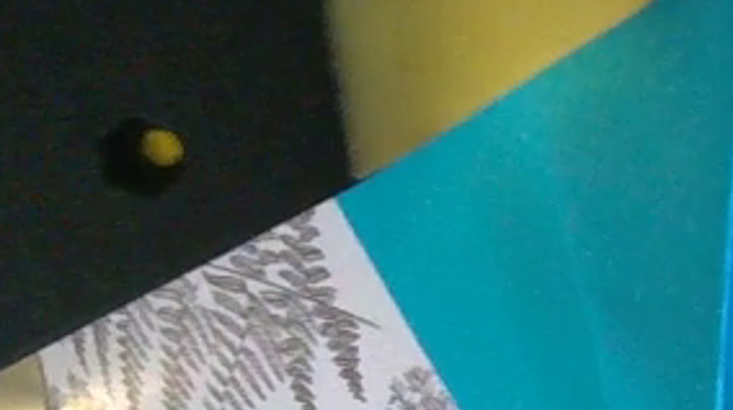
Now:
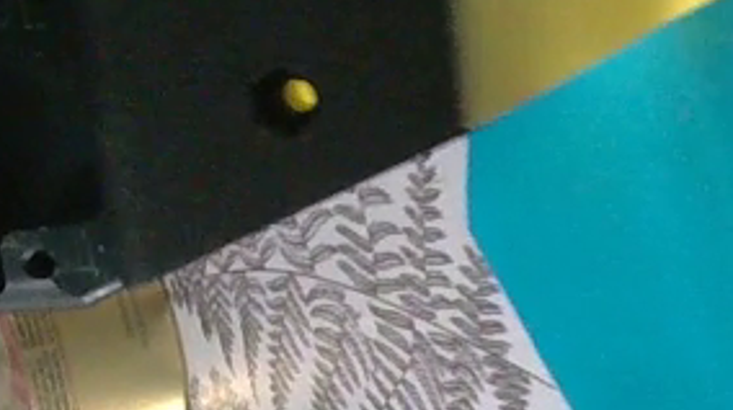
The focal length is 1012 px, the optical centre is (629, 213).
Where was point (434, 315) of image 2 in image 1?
[264, 272]
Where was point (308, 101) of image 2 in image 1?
moved
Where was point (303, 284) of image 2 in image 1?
hidden
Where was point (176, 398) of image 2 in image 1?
out of view
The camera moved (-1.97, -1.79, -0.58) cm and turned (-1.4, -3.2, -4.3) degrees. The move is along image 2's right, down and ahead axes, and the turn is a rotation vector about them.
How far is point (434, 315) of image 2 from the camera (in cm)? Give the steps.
Same point in image 1: (264, 272)
Lens distortion: small
Corrected for the turn = (264, 272) rotated by (1.4, 3.2, 4.3) degrees = (325, 221)
Disparity in x = 325 - 434 = -109 px
Pixels from centre = 325 - 629 = -304 px
Depth = (focal length × move right - pixels from centre × move ahead) / disparity = (1012 × (-1.97) - (-304) × (-0.58)) / (-109) = (-1993.64 - 176.32) / (-109) = -2169.96 / (-109) = 19.9 cm
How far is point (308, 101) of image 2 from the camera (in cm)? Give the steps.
Same point in image 1: it moved, so can't triangulate
Estimated depth ≈ 9.1 cm
